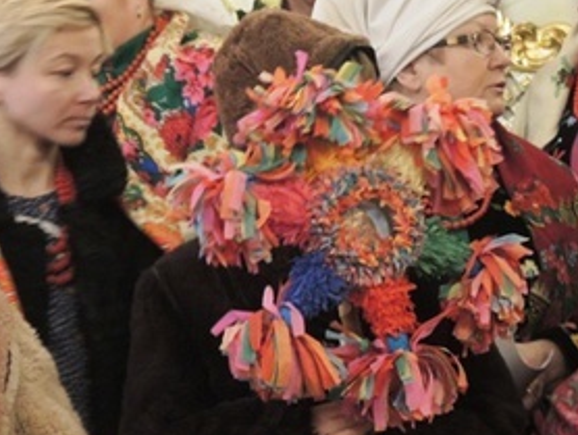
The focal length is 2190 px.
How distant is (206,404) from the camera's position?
11.0 ft

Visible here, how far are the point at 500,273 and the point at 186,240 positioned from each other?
0.76 metres

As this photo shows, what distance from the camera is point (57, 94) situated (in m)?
3.71

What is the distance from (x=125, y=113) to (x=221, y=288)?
0.96 metres

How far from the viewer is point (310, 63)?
10.9 ft

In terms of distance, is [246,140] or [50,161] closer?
[246,140]

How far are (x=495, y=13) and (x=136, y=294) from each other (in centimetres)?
94

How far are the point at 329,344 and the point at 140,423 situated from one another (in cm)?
32

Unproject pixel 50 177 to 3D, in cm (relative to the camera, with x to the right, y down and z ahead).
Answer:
(-41, -7, 380)

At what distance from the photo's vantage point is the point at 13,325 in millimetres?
3297

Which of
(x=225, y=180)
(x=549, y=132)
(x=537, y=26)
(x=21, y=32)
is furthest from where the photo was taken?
(x=537, y=26)

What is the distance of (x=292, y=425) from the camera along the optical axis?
3.22 m

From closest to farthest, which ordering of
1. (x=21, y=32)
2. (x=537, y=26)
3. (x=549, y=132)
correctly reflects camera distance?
(x=21, y=32) → (x=549, y=132) → (x=537, y=26)

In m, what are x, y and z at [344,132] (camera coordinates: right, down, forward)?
(0.08, -0.12, 3.15)

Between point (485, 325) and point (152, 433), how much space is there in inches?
20.9

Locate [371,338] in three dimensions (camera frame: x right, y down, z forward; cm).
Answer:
(12, 18, 323)

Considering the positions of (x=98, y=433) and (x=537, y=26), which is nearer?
(x=98, y=433)

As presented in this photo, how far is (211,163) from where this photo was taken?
10.5ft

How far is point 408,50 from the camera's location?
3771mm

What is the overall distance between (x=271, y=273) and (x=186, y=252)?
0.15m

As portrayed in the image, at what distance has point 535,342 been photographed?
3701 mm

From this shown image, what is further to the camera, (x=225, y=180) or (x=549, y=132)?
(x=549, y=132)

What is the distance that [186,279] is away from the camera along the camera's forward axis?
333cm
